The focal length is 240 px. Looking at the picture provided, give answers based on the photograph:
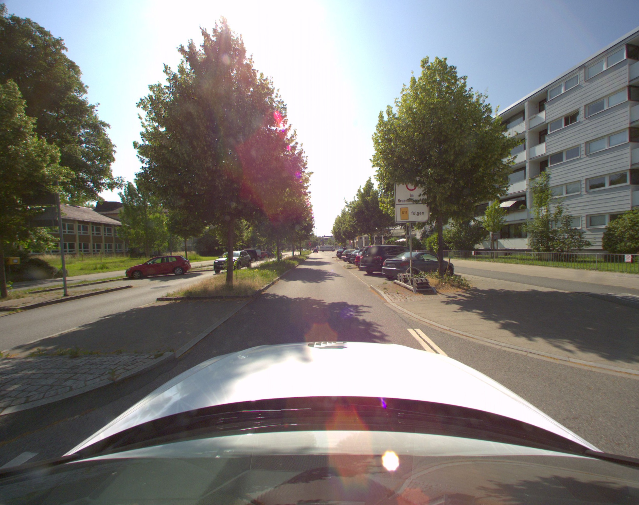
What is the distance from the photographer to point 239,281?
8680mm

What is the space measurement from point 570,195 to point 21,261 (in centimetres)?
3892

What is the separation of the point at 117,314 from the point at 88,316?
0.77m

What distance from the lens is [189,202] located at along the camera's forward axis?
781 centimetres

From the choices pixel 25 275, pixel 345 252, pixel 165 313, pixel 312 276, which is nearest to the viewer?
pixel 165 313

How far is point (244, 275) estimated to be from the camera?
9956mm

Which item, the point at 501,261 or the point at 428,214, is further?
the point at 501,261

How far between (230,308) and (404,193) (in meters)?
6.74

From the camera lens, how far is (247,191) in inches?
297

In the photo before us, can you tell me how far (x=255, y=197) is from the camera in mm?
7711

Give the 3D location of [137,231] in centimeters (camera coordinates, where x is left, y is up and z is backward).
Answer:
(3117, 322, -3994)

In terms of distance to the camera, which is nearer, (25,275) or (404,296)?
(404,296)

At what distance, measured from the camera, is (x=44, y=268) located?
16476 mm

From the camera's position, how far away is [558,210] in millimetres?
16878

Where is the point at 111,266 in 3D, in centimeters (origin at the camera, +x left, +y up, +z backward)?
(2050, -149, -2303)

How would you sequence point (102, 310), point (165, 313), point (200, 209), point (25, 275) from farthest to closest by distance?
point (25, 275) > point (200, 209) > point (102, 310) > point (165, 313)

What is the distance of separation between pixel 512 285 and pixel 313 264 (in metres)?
16.2

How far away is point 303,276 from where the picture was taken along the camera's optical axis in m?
12.8

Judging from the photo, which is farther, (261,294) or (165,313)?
(261,294)

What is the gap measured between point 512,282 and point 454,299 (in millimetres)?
3773

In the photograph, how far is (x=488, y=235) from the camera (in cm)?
2594

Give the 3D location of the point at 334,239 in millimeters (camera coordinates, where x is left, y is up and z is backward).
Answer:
(-1916, 2109, -42999)

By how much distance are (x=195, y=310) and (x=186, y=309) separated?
0.43 m
